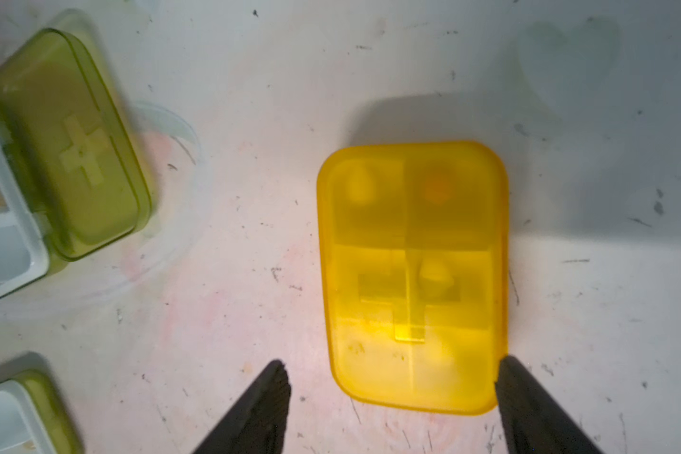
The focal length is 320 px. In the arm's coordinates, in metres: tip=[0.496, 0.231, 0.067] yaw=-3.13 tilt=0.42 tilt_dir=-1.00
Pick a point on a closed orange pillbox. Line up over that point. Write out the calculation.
Closed orange pillbox: pixel (413, 279)
Where the gripper would land: (400, 331)
Error right in the image ≈ 0.004 m
Error up in the image ≈ 0.019 m
Image right, in the arm's axes = (cos(yaw), sin(yaw)) = (cos(-3.13), sin(-3.13)) = (-1.000, -0.012)
Image up, in the arm's axes = (-sin(yaw), cos(yaw)) = (0.012, -1.000)
Move = error right × image right + error up × image up = 0.004 × (-1.000, -0.012) + 0.019 × (0.012, -1.000) = (-0.004, -0.019) m
Goal = tip + move = (0.496, 0.231) + (-0.004, -0.019) = (0.492, 0.212) m
Distance to move = √((-0.004)² + (-0.019)²) = 0.019 m
Lined up before the move (within 0.02 m)? 0.019 < 0.02, so yes
